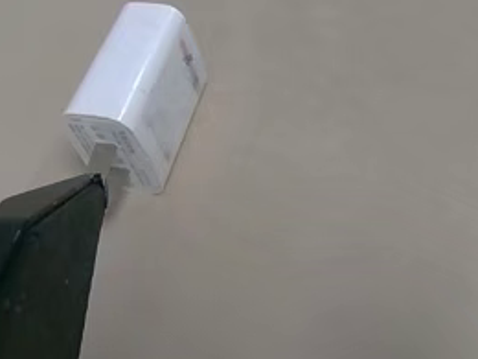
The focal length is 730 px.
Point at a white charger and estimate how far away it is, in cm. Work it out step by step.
Pixel: (136, 96)
Edge pixels: (109, 159), (181, 14)
Size in pixels = sqrt((181 - 109)^2 + (159 - 14)^2) = 162 px
Actual size ≈ 4.8 cm
Distance = focal length * actual size / size in pixels = 730 * 4.8 / 162 = 21.6 cm
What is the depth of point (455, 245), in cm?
19.2
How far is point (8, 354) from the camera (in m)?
0.068
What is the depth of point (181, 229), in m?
0.213
